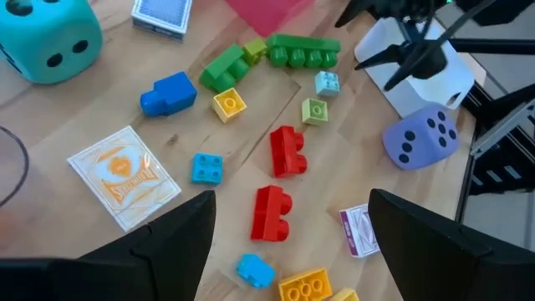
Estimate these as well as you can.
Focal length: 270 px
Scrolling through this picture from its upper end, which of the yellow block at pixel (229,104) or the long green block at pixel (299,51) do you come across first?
the long green block

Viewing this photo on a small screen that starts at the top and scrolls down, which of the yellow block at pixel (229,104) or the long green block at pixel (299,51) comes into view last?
the yellow block

